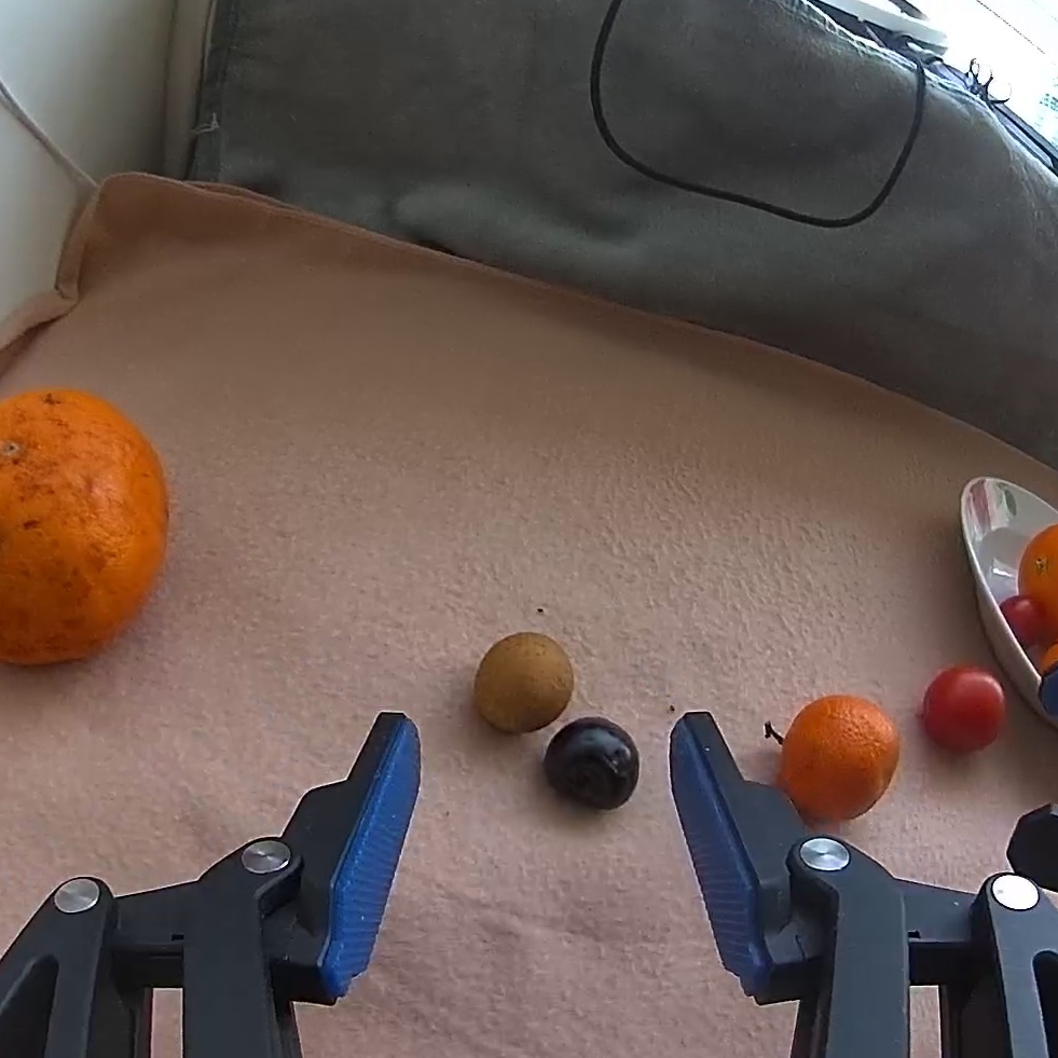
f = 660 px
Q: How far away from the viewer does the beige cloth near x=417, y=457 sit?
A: 22.1 cm.
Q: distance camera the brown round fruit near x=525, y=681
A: 15.9 cm.
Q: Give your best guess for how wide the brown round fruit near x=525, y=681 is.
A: 2.4 cm.
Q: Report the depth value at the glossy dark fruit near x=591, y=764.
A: 15.4 cm.
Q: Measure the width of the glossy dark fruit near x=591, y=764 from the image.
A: 2.3 cm.
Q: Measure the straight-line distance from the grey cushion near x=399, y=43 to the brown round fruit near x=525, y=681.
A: 27.5 cm.
